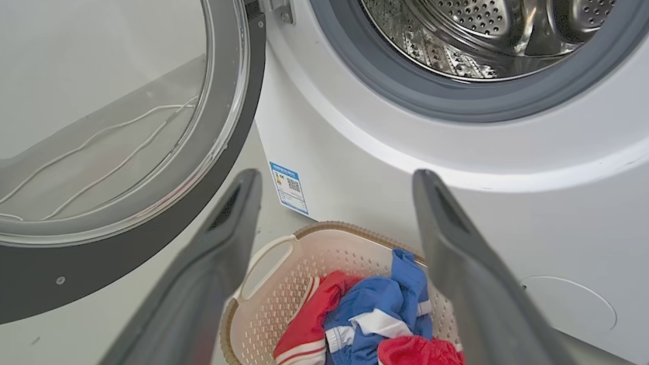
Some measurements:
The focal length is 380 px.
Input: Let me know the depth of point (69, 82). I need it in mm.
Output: 362
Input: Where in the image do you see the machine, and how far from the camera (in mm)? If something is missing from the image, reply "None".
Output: (611, 177), 350 millimetres
